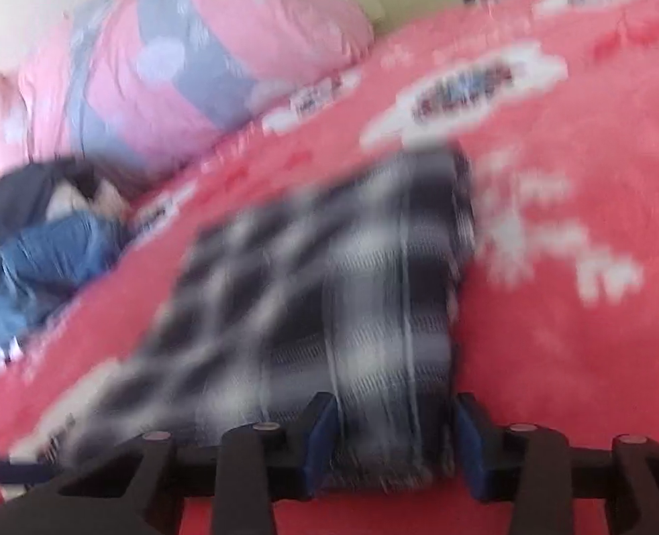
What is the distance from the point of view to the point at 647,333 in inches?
5.80

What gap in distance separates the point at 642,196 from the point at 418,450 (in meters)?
0.168

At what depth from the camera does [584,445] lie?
0.426 feet

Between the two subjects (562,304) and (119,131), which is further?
(119,131)

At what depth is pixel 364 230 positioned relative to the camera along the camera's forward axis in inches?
8.71

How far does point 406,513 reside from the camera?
0.146 m

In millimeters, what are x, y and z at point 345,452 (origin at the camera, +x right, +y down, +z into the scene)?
(4, 59, 153)

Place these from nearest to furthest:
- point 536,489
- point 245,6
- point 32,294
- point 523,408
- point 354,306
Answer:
point 536,489, point 523,408, point 354,306, point 32,294, point 245,6

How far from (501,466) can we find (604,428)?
6.6 cm

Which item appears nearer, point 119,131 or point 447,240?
point 447,240

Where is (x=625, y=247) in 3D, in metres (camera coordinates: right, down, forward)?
(0.125, -0.010, 0.187)

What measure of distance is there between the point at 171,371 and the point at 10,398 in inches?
15.97

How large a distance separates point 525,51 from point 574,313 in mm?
473

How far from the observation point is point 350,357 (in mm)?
170

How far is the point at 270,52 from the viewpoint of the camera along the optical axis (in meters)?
1.007

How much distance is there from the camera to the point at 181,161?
43.60 inches

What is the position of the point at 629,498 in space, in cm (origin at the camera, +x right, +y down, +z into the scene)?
(4.7, 3.7, 6.3)

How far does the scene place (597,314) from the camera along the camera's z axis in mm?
168

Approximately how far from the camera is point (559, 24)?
0.573 meters

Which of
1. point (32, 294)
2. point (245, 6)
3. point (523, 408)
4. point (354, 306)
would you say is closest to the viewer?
point (523, 408)

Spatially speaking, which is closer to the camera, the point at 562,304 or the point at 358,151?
the point at 562,304

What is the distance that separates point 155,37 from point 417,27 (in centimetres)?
63.1

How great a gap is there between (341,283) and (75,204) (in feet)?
2.688
